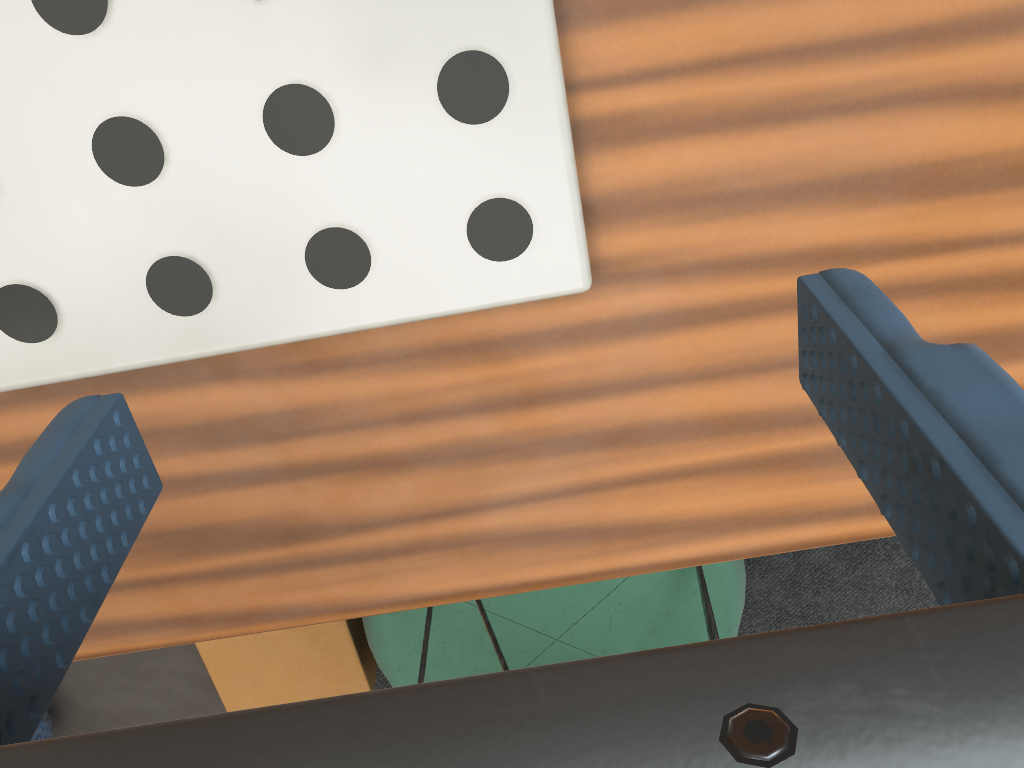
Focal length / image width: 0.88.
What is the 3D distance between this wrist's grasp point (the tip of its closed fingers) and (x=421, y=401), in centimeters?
19.2

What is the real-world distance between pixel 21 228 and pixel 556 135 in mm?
176

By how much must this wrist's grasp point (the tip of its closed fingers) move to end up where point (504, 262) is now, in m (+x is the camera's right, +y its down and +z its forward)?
(0.006, -0.041, 0.153)

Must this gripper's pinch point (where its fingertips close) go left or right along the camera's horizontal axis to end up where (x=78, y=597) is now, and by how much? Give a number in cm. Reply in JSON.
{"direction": "left", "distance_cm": 5.2}

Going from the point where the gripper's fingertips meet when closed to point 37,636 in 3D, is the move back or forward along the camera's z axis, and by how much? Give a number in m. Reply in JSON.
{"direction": "back", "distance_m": 0.035}

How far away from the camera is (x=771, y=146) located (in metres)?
0.300

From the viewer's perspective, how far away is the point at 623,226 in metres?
0.311

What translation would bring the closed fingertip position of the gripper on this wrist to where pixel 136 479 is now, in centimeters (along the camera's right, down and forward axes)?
(-5.3, 1.5, -0.3)

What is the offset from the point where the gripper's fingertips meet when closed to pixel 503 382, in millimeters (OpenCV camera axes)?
(5, -1, 187)

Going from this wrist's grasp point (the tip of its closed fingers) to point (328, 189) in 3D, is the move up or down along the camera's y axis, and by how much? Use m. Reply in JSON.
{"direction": "up", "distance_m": 0.063}

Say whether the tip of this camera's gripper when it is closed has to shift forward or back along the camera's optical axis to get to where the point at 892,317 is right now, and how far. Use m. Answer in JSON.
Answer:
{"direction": "back", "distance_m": 0.026}

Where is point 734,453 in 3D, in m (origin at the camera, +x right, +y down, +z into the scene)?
(0.088, 0.027, 0.358)

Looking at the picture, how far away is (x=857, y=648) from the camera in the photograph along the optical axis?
6.2cm

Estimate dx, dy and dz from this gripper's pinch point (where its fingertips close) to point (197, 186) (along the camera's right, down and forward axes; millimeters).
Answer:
(-92, -63, 138)

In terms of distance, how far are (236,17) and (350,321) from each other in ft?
0.333

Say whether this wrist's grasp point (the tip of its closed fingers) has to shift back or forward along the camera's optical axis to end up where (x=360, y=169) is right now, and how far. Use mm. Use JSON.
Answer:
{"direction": "forward", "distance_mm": 137}

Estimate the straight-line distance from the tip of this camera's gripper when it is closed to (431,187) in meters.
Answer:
0.155

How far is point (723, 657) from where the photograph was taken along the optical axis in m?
0.063

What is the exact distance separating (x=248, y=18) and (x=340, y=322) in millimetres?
100

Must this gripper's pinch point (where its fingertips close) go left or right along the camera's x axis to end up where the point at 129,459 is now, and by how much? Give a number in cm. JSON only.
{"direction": "left", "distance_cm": 5.4}
